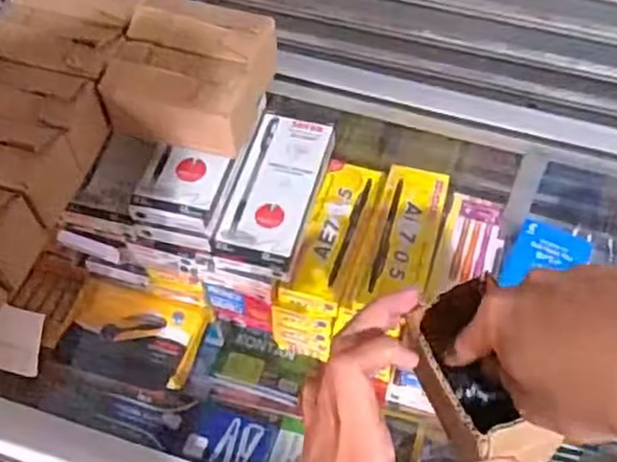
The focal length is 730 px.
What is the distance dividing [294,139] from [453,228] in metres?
0.166

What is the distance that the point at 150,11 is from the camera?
1.853 feet

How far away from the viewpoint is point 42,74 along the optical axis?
0.539m

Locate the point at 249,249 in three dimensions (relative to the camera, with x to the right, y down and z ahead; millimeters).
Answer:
(-48, 15, 608)

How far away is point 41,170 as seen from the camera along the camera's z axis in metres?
0.499

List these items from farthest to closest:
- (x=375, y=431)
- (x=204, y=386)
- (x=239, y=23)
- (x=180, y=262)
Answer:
(x=204, y=386), (x=180, y=262), (x=239, y=23), (x=375, y=431)

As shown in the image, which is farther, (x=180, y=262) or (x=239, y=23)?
(x=180, y=262)

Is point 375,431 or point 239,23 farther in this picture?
point 239,23

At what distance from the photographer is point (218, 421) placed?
866 mm

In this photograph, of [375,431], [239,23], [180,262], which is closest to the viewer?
[375,431]

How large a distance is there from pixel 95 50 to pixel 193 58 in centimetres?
7.5

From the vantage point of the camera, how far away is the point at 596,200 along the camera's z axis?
2.603ft

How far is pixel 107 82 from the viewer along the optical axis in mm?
544

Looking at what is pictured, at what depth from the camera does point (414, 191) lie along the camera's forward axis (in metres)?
0.665

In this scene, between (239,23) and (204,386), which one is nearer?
(239,23)

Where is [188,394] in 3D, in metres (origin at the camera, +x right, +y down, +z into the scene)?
(-0.141, 0.193, 0.869)

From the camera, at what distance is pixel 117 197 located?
635 millimetres

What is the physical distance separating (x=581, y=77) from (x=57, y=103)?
2.350ft

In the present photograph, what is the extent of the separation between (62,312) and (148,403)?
153 mm

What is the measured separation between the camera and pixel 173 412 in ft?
2.829

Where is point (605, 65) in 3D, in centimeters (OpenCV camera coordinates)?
(37.8, -21.1, 92.5)

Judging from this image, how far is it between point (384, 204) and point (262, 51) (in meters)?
0.188

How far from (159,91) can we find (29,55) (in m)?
0.101
